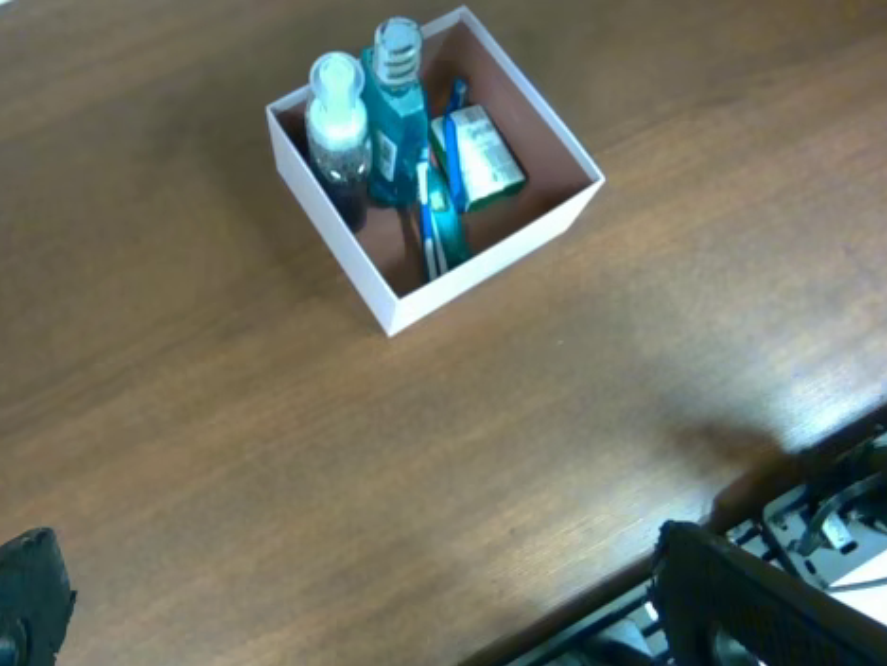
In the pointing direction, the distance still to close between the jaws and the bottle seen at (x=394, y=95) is 39.0 cm.
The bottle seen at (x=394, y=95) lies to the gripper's right.
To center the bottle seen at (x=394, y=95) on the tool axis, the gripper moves 1.8 cm right and 3.8 cm up.
